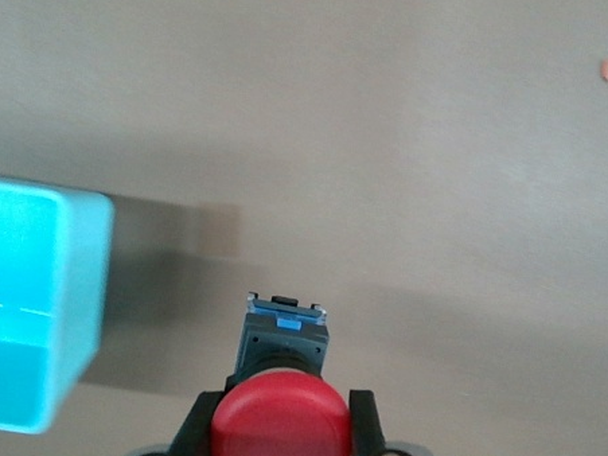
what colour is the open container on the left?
it's a bright light blue, close to turquoise.
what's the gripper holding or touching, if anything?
there's a dark grey and black part with a rounded red top between the black fingers at the bottom, but i can't tell whether it's being held or is part of the gripper.
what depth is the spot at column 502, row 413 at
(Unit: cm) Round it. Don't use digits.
Thirty centimetres.
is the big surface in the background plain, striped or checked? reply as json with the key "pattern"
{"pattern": "plain"}
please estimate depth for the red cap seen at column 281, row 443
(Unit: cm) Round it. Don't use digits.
Thirteen centimetres.
